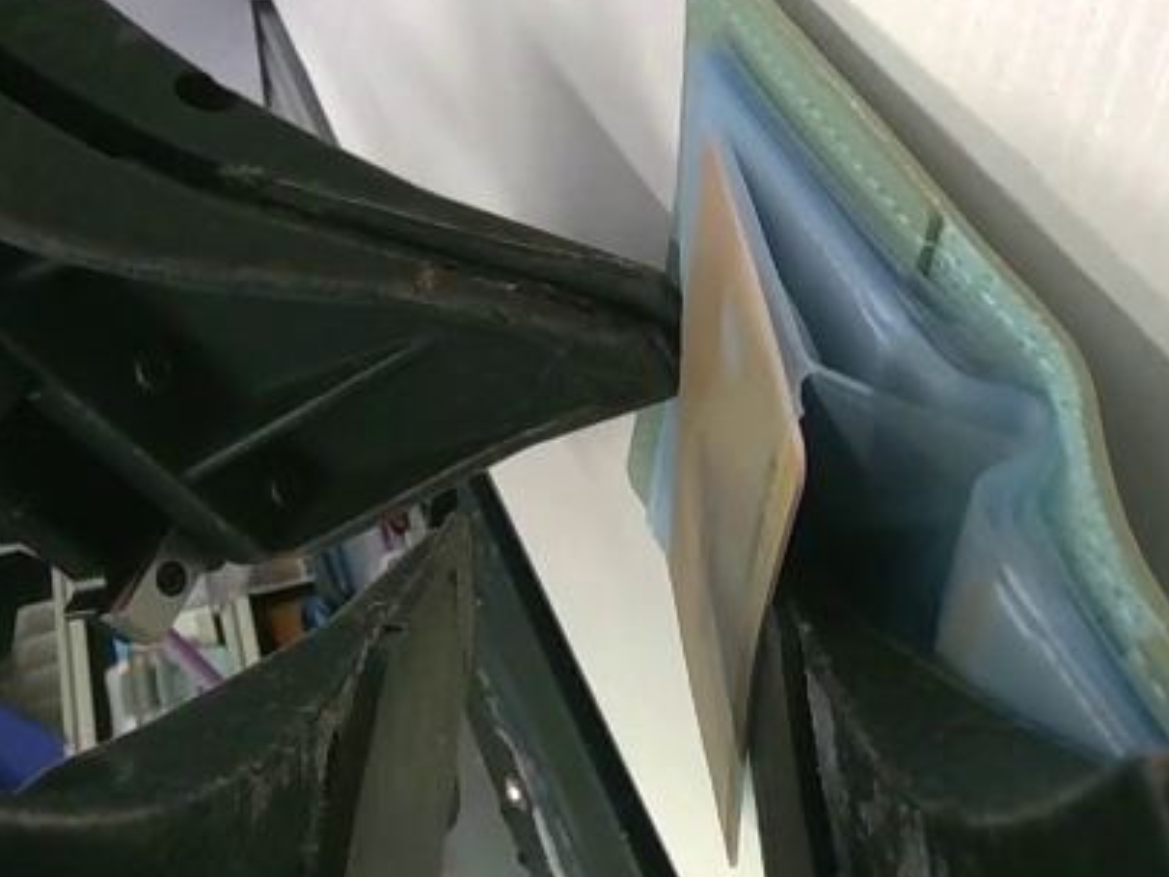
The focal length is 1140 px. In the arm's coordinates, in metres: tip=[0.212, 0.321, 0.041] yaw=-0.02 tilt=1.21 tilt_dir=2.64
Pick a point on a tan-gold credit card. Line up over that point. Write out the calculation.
Tan-gold credit card: pixel (742, 441)
Going straight down, the gripper lands at: (697, 531)
Offset right in the image ≈ 0.015 m
Offset up in the image ≈ 0.020 m
Image right, in the arm's axes = (cos(yaw), sin(yaw)) = (cos(-0.02), sin(-0.02)) = (1.000, -0.020)
Image up, in the arm's axes = (-sin(yaw), cos(yaw)) = (0.020, 1.000)
Move = offset right · image right + offset up · image up = 0.015 · (1.000, -0.020) + 0.020 · (0.020, 1.000) = (0.015, 0.020) m
Target = tip + move = (0.212, 0.321) + (0.015, 0.020) = (0.227, 0.341) m
Distance to move = √(0.015² + 0.020²) = 0.025 m
Lined up to begin with (within 0.02 m)? 0.025 ≥ 0.02, so no
